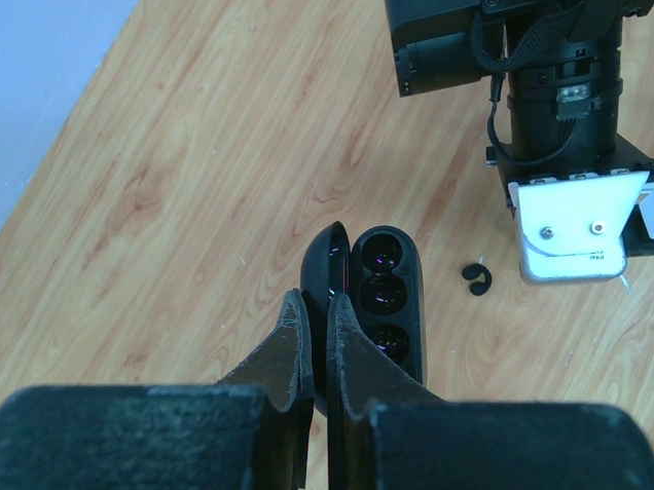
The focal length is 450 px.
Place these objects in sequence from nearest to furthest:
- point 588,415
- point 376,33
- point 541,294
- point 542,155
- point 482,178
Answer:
point 588,415, point 542,155, point 541,294, point 482,178, point 376,33

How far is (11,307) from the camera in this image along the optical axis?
48.5 centimetres

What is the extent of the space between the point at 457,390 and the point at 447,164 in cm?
19.9

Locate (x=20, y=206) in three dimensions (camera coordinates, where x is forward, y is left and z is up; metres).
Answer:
(0.514, 0.358, 0.044)

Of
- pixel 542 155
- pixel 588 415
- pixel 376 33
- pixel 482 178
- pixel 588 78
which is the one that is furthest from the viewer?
pixel 376 33

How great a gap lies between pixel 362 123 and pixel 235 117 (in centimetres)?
13.7

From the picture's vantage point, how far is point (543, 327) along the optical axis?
1.184 ft

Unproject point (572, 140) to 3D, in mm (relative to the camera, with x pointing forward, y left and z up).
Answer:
(247, -137, 58)

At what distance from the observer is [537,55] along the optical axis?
0.749ft

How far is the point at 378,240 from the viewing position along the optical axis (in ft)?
0.52

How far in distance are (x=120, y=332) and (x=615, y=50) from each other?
461 millimetres

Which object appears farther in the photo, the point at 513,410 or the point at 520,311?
the point at 520,311

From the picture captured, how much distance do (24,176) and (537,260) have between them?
552mm

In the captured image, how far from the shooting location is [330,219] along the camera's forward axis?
0.42 metres

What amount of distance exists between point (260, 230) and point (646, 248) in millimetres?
320

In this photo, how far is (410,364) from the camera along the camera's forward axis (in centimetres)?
14.4

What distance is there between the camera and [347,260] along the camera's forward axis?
0.15 m

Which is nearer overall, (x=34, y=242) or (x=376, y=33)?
(x=376, y=33)

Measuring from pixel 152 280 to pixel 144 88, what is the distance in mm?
227

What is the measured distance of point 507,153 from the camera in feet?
0.95

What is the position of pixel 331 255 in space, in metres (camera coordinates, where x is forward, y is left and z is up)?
(0.143, -0.001, -0.003)

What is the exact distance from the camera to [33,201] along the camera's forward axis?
0.51 m

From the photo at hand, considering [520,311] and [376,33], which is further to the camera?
[376,33]
